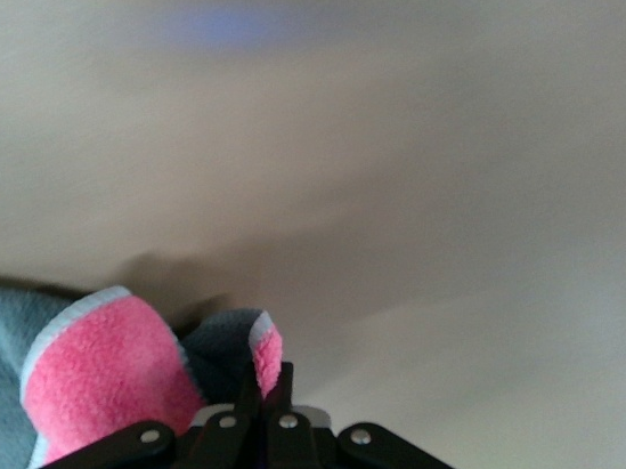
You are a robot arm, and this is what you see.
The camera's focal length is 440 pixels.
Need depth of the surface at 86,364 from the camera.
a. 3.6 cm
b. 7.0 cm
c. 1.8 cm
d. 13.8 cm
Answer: d. 13.8 cm
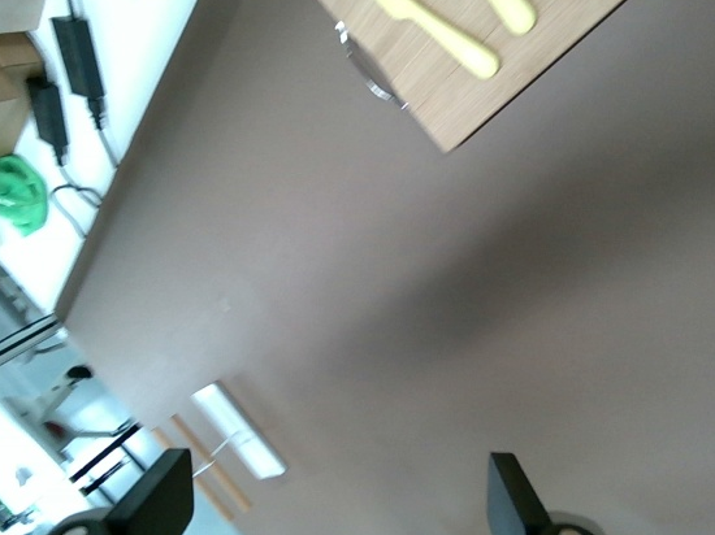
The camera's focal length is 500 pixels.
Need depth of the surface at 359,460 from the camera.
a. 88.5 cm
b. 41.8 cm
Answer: a. 88.5 cm
